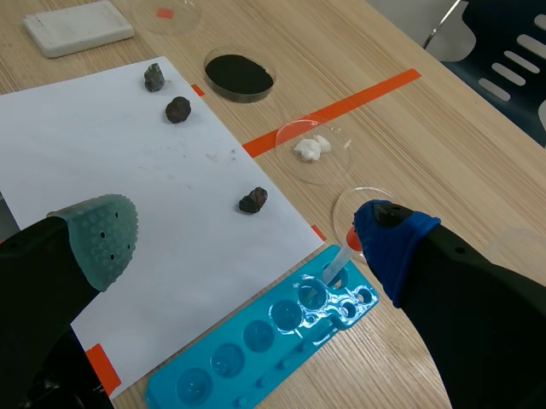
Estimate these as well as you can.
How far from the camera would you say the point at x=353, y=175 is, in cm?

37.8

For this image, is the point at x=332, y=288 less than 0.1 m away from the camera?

no

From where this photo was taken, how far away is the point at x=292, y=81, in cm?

43.5

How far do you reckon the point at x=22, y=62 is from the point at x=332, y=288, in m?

0.394

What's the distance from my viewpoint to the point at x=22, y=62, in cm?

35.2

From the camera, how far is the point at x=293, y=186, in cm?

35.3

